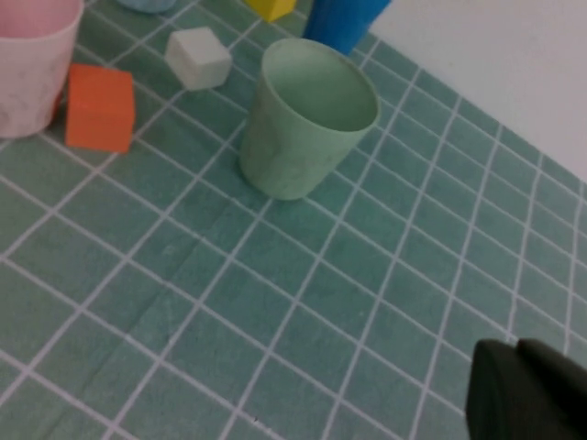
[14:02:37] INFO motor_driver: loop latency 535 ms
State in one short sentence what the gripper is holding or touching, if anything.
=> The gripper doesn't appear to be holding or touching anything in view.
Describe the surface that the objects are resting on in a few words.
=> A green surface with pale grid lines
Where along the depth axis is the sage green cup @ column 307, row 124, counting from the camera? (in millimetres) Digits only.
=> 319
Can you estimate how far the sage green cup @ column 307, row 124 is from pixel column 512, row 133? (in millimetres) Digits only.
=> 338
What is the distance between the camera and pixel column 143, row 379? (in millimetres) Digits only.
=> 290
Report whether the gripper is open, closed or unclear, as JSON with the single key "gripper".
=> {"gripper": "unclear"}
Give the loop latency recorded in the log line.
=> 535 ms
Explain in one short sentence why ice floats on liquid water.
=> Ice floats because it is less dense than liquid water.
